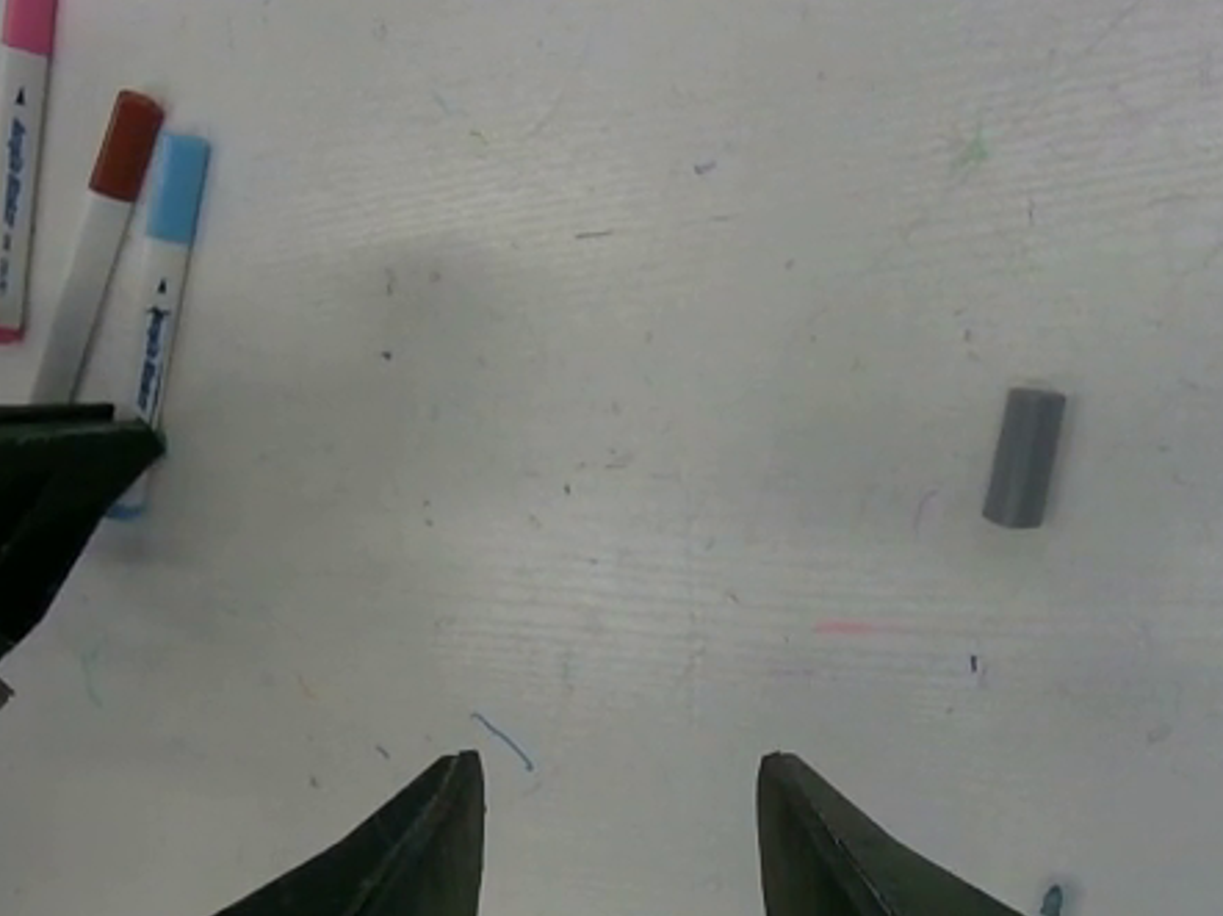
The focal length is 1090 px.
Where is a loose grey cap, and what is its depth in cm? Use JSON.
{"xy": [1025, 455], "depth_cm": 24.0}
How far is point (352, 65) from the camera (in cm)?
29.1
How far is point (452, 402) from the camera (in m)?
0.302
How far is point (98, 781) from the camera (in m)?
0.395
